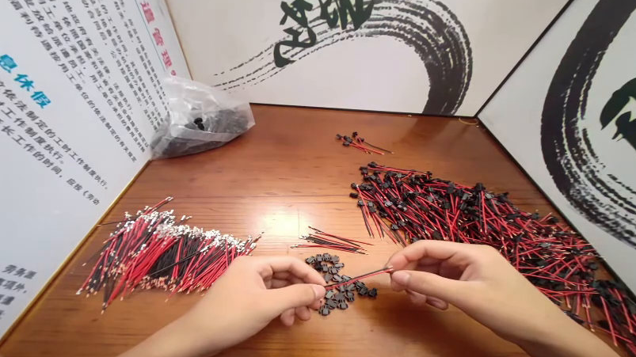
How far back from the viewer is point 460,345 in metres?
0.217

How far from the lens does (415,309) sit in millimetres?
242

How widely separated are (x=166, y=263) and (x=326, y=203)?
223 mm

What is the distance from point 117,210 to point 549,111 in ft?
2.219

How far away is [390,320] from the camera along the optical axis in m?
0.228

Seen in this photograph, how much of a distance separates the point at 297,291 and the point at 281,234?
0.479ft

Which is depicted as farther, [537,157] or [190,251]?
[537,157]

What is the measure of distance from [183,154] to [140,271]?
10.19 inches

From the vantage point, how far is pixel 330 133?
528 millimetres

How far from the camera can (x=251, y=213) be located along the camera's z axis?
331mm

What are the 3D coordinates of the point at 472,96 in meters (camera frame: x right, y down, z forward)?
(0.316, -0.214, 0.624)

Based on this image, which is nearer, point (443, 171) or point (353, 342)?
point (353, 342)

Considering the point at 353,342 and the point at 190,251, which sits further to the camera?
the point at 190,251

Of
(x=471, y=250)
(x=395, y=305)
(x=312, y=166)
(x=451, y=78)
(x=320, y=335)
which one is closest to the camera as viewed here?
(x=471, y=250)

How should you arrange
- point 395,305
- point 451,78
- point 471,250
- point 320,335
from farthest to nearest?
point 451,78, point 395,305, point 320,335, point 471,250

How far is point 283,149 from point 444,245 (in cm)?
34.4

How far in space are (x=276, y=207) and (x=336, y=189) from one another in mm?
100

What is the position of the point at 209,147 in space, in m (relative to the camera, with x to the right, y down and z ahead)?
(-0.183, -0.067, 0.441)

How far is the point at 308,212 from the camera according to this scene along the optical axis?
1.127ft

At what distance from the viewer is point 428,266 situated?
220 mm

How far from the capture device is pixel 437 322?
0.236 metres

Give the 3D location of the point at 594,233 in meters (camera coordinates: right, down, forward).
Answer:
(0.363, 0.100, 0.356)

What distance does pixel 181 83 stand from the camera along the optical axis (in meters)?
0.380
